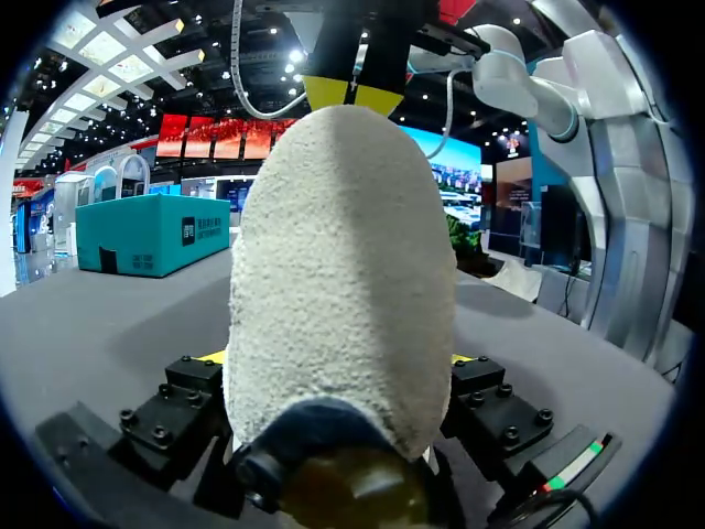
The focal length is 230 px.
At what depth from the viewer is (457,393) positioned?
63 millimetres

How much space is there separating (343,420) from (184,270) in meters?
0.44

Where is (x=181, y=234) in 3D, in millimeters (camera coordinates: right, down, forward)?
(-309, -56, 361)

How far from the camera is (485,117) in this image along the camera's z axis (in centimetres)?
443.9

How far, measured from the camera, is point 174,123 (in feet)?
13.87

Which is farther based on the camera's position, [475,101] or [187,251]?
[475,101]

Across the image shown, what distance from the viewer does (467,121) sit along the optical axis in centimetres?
498.6

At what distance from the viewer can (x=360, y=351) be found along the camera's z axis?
46 mm

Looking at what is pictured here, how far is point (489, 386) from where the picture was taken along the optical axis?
6.4 centimetres

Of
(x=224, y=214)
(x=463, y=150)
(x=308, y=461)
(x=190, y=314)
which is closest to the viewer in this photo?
(x=308, y=461)

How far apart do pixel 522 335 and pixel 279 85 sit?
6.23 metres

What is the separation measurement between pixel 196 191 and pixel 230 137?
5.498 ft

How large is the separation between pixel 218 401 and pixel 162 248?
36.2 cm

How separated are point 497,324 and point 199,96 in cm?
681.3

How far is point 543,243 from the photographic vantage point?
95.9 cm

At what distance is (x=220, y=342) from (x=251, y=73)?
5937mm

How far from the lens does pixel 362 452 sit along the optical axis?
38 millimetres

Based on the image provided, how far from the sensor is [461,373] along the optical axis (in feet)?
0.23

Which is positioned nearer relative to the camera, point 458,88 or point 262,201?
point 262,201

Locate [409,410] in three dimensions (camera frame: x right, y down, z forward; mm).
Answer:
(15, 35, 46)

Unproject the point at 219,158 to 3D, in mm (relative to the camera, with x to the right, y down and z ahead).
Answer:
(-3231, -2737, 4968)

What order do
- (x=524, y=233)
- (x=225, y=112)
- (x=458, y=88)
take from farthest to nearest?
(x=225, y=112)
(x=458, y=88)
(x=524, y=233)

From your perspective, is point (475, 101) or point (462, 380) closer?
point (462, 380)
